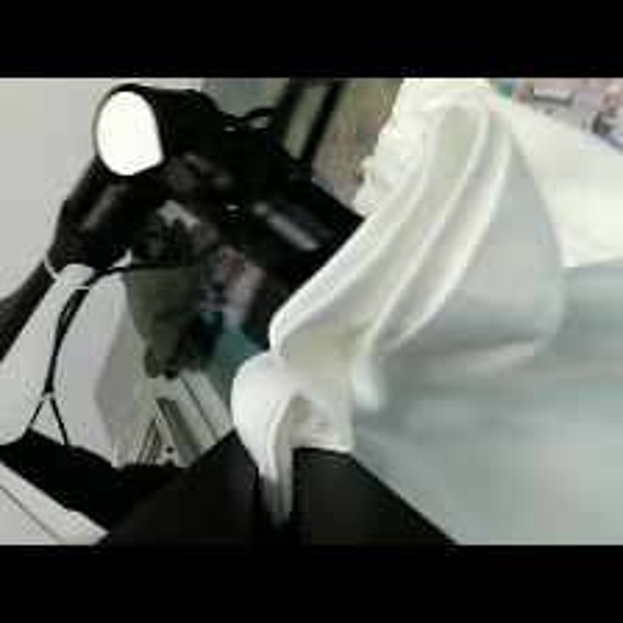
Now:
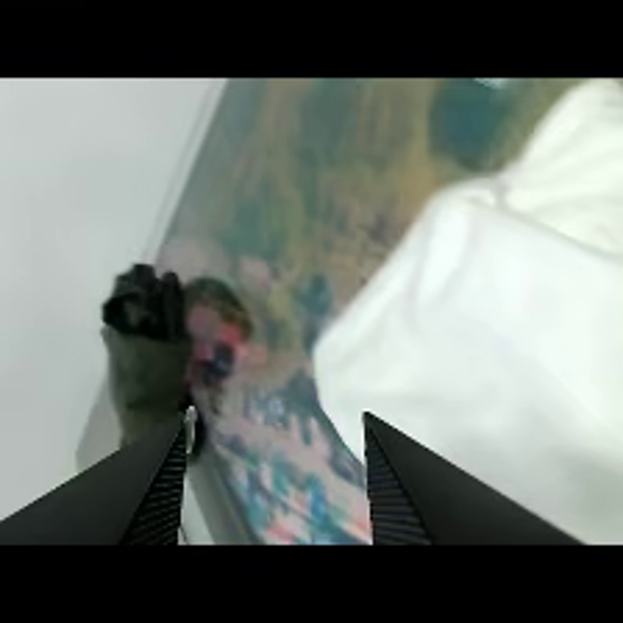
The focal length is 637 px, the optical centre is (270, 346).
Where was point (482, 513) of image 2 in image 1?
on the gripper
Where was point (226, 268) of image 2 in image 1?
hidden
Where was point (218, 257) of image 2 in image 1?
hidden
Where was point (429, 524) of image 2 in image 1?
on the gripper
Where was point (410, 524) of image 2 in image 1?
on the gripper
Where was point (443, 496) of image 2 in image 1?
on the gripper
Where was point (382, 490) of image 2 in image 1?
on the gripper
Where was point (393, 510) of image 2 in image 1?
on the gripper
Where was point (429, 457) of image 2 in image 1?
on the gripper
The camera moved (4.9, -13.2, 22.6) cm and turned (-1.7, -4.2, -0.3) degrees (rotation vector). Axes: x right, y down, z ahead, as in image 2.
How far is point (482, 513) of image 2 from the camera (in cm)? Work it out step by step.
Same point in image 1: it moves with the camera, so can't triangulate
Estimated depth ≈ 13.1 cm
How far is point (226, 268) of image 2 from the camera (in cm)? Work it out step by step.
Same point in image 1: hidden, so can't triangulate
Estimated depth ≈ 71.6 cm
